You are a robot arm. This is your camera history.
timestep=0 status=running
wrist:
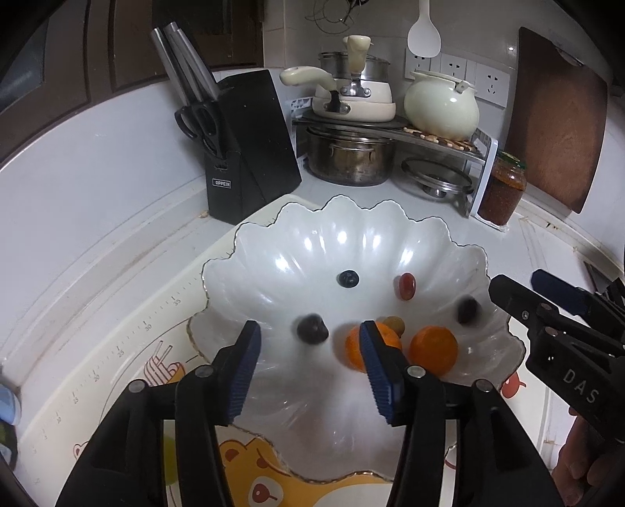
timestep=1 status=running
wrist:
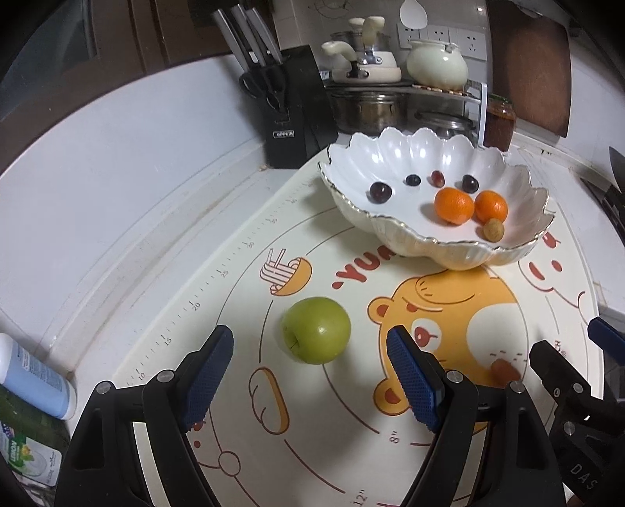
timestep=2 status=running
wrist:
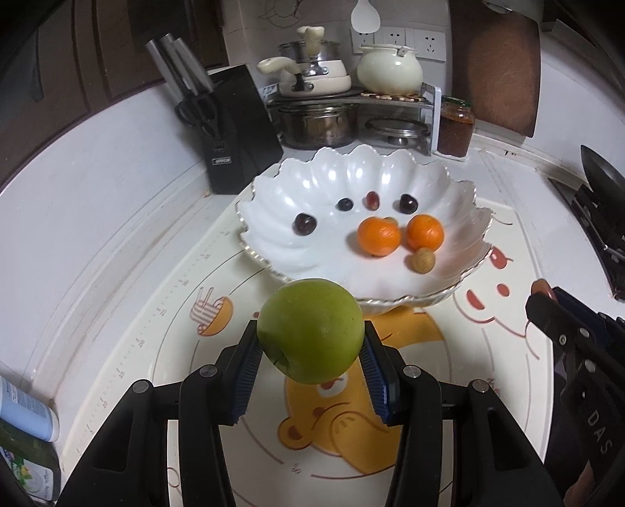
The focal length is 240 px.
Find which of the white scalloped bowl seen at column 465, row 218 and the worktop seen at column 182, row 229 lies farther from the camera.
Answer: The worktop.
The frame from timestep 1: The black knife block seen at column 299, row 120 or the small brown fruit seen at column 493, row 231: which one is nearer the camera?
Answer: The small brown fruit.
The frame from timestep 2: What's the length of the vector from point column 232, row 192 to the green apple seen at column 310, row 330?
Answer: 0.396 metres.
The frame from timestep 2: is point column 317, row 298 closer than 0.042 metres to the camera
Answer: No.
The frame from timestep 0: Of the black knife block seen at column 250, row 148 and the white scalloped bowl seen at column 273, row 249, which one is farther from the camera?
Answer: The black knife block.
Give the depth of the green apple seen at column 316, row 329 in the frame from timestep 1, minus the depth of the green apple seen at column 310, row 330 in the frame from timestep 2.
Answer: 0.061 metres.
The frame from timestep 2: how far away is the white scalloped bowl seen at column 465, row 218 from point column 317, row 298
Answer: 0.245 metres.
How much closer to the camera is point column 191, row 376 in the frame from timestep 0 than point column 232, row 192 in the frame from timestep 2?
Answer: 0.349 metres.
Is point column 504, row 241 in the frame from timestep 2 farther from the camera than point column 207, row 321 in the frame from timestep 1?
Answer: Yes.
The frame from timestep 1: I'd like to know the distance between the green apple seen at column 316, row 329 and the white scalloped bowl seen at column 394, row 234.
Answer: 0.091 metres.
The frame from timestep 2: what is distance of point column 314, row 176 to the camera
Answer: 0.338 metres.
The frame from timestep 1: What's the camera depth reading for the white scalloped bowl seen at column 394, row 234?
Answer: 0.173 metres.
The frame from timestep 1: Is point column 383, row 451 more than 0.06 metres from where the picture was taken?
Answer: Yes.
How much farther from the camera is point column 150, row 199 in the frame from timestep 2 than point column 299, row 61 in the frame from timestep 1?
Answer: 0.053 metres.
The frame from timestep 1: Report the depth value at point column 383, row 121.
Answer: 0.474 metres.
